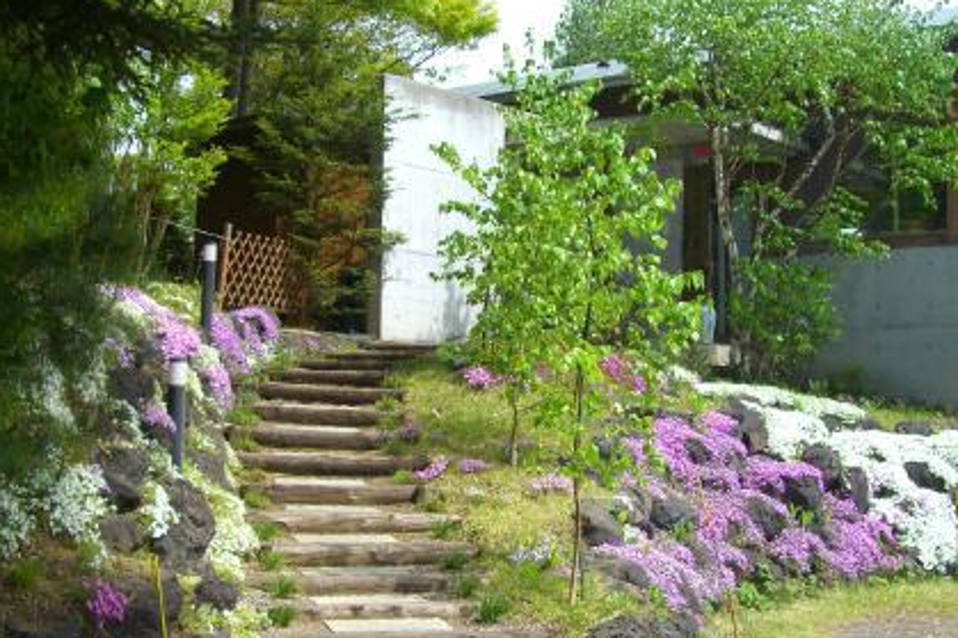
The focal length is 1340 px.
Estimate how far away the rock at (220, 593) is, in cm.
771.9
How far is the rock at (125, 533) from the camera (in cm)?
732.4
